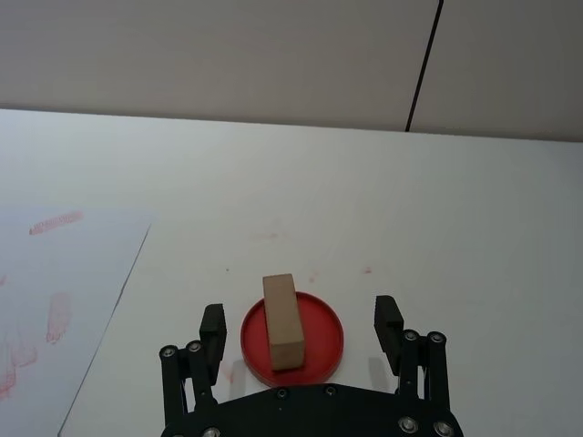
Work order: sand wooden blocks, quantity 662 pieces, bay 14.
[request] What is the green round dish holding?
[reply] The round dish is red, not green, and it has a tan block in it.
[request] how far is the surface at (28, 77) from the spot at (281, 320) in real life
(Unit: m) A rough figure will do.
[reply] Around 0.44 m.
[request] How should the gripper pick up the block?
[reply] Close the fingers gently on its two long sides and lift it straight up.
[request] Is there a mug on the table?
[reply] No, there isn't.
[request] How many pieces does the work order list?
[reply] 662 pieces
